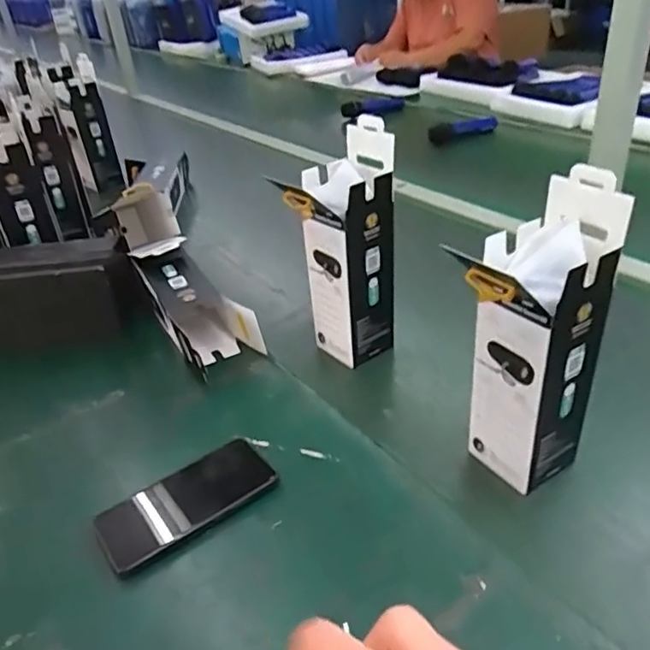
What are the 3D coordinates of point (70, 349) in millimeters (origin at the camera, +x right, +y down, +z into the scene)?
(-353, 34, 819)

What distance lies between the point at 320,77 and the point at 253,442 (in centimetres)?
223.7

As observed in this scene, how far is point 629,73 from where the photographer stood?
0.81 meters

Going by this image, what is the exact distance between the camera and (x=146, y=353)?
2.636ft

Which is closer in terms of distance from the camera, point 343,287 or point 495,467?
point 495,467

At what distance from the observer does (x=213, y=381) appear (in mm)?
724

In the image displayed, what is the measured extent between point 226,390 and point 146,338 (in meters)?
0.18

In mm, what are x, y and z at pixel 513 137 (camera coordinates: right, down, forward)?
(513, -511, 1606)

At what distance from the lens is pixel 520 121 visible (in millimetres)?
1634

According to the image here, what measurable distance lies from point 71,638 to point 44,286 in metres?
0.49

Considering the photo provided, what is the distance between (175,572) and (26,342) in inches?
18.30

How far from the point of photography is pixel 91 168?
55.77 inches

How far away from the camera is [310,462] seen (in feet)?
1.99

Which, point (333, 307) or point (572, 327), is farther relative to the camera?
point (333, 307)

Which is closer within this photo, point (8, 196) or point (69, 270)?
point (69, 270)

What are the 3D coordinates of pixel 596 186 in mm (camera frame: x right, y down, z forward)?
(216, -110, 470)

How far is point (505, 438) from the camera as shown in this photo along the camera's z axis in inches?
21.86

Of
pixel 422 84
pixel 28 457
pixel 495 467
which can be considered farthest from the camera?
pixel 422 84

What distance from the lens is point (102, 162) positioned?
1.44 metres

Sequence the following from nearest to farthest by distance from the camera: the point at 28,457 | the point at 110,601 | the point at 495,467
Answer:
the point at 110,601 < the point at 495,467 < the point at 28,457

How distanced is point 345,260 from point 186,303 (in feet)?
0.73

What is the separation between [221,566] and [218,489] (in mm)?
71

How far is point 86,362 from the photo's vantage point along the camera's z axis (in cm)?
79.7
